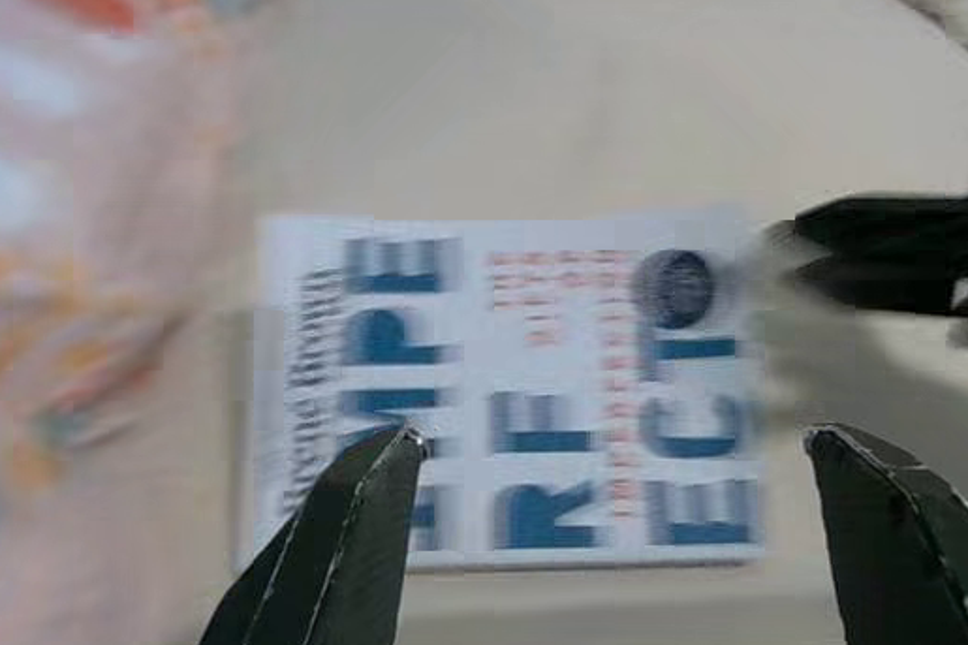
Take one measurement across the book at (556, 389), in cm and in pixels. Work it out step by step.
True span ~ 20.3 cm
Endpoints: (253, 395), (755, 386)
Span in the image = sqrt((755 - 253)**2 + (395 - 386)**2) = 502 px
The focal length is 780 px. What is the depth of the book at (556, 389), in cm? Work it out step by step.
Depth = focal length * true span / span in the image = 780 * 20.3 / 502 = 31.5 cm
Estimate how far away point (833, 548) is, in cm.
10.3
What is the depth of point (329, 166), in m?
0.451
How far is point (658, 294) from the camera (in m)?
0.330
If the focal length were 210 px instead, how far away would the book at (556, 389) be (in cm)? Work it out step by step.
Depth = focal length * true span / span in the image = 210 * 20.3 / 502 = 8.5 cm
